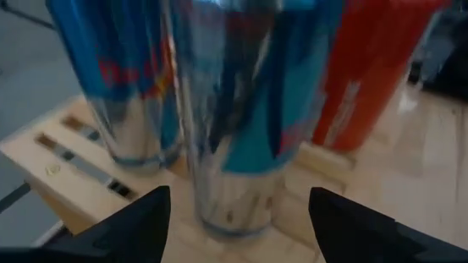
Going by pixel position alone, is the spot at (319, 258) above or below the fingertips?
The spot at (319, 258) appears below the fingertips in the 2D image.
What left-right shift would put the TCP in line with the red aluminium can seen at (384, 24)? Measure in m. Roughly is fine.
For the red aluminium can seen at (384, 24): 0.07m right.
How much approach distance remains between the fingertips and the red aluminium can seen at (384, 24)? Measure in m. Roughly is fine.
Looks like 0.05m.
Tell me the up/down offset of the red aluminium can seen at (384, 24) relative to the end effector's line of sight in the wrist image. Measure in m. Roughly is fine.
That's 0.07m up, gripper frame.
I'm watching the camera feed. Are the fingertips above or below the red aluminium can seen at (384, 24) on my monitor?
The fingertips appear below the red aluminium can seen at (384, 24) in the photo.
